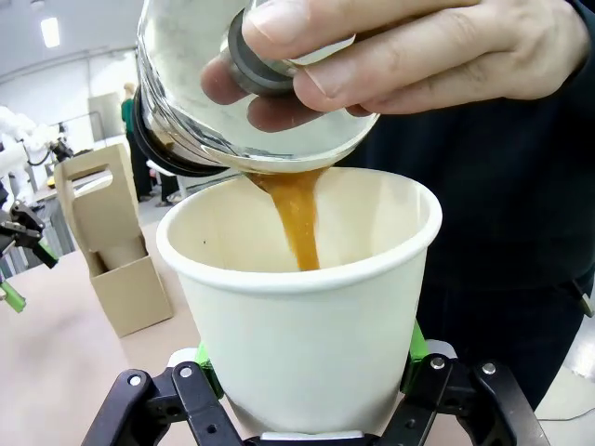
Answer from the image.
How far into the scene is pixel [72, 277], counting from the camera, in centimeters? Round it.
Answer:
about 55 centimeters
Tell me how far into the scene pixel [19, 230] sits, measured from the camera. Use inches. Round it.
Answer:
about 13 inches
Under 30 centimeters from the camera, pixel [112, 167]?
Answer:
no
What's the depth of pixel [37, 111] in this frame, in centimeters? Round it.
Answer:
about 439 centimeters
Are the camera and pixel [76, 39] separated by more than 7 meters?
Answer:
no
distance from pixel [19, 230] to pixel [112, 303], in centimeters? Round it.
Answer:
about 16 centimeters
